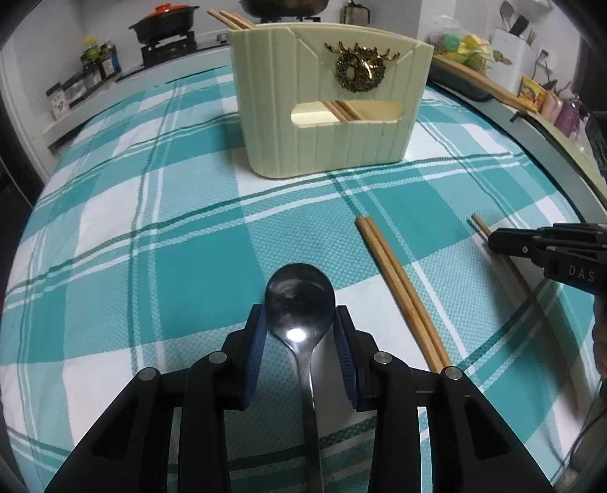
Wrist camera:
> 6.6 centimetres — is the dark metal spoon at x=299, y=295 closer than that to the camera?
no
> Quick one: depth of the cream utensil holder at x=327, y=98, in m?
0.144
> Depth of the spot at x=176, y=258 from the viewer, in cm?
15.0
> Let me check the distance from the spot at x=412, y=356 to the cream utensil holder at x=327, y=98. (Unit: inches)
6.8
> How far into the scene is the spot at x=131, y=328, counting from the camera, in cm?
11.9
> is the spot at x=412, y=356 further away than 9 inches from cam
no
